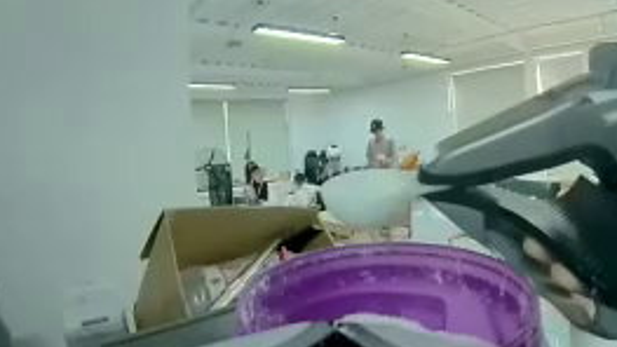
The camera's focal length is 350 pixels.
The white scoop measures 47 mm across.
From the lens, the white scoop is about 171 mm away.
